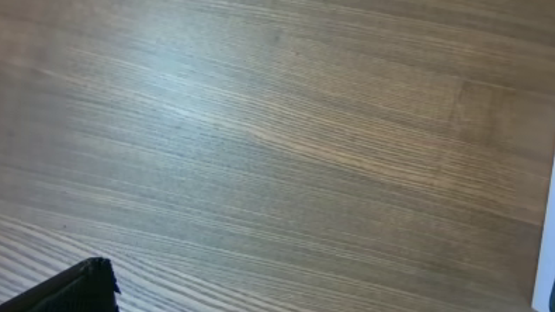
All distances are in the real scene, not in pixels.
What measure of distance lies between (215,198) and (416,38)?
222mm

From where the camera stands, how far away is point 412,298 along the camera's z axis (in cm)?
37.1

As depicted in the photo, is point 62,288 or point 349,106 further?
point 349,106

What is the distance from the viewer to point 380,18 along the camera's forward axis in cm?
38.8

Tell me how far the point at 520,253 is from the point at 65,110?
0.41 m

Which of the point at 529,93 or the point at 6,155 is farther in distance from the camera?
the point at 6,155

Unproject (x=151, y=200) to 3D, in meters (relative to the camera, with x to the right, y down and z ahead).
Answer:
(-0.106, 0.037, 0.411)

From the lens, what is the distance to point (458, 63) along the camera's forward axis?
0.38 metres

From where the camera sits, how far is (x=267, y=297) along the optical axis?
15.36 inches

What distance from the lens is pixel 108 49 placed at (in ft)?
1.40

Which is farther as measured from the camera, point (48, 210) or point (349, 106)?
point (48, 210)

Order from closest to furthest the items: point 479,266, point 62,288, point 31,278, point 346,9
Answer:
point 62,288, point 479,266, point 346,9, point 31,278

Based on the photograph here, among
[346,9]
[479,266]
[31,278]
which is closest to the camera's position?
[479,266]

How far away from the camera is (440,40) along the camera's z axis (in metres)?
0.38

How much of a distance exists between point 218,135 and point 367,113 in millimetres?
130

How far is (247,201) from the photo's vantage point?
397 millimetres

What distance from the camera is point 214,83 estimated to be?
408 millimetres

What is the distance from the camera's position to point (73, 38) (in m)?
0.43

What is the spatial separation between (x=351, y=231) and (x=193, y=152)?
0.15 metres

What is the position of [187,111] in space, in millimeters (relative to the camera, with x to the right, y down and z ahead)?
(-77, -39, 410)

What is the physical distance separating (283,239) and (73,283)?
309 millimetres

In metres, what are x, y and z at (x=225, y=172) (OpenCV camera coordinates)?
(-0.043, 0.013, 0.402)

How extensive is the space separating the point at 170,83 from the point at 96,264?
33.5cm
